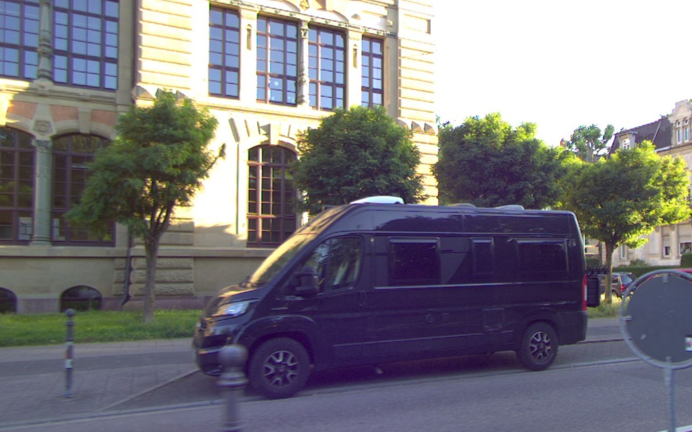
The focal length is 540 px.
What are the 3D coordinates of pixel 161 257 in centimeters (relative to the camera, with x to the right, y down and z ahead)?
(-573, 129, 1807)

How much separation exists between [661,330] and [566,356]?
5517 mm

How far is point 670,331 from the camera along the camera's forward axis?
354 centimetres

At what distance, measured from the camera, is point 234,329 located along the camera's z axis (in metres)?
6.63

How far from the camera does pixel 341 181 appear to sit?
1419 centimetres

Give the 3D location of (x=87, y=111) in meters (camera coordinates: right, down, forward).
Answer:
(-8.12, -3.17, 18.90)

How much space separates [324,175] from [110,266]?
860cm

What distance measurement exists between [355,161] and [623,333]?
10.5 meters

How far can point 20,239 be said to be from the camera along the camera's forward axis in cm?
1835

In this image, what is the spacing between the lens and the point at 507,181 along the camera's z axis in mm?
15425

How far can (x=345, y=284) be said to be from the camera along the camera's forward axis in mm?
7174

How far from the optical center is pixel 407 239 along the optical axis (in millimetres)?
7665

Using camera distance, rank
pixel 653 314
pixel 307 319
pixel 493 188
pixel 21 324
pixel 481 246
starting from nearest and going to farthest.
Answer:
pixel 653 314 → pixel 307 319 → pixel 481 246 → pixel 21 324 → pixel 493 188

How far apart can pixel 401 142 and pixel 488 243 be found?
726cm

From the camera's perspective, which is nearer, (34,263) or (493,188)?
(493,188)

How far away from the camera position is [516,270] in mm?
8001

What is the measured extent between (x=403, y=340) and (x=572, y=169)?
556 inches

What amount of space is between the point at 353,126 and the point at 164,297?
26.9 ft

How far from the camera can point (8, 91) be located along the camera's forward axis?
60.2ft

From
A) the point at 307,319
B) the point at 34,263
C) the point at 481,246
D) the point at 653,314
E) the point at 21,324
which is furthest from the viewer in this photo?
the point at 34,263

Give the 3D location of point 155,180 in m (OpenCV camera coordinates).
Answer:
(-4.26, -0.76, 13.18)

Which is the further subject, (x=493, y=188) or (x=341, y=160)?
(x=493, y=188)

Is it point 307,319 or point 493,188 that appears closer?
point 307,319
